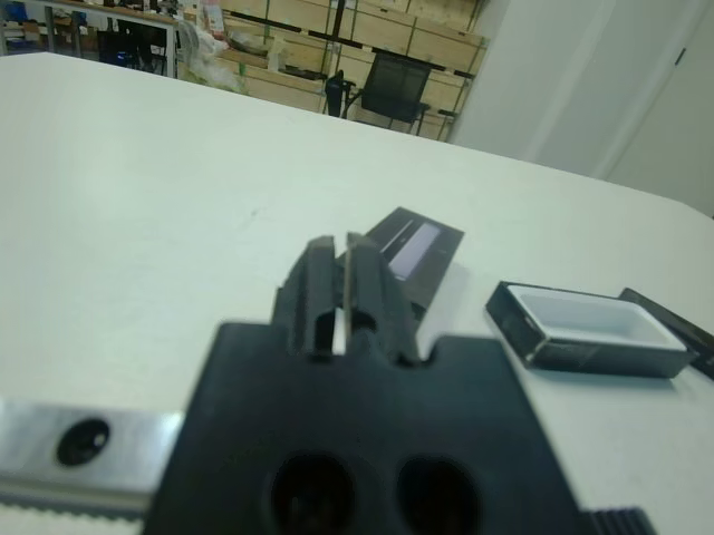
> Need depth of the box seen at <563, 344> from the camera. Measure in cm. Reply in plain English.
Along the camera's viewing axis, the box seen at <563, 344> is 16.8 cm out.
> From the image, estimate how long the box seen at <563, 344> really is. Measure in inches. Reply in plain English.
Based on the photo, the length of the box seen at <563, 344> is estimated at 4.3 in.
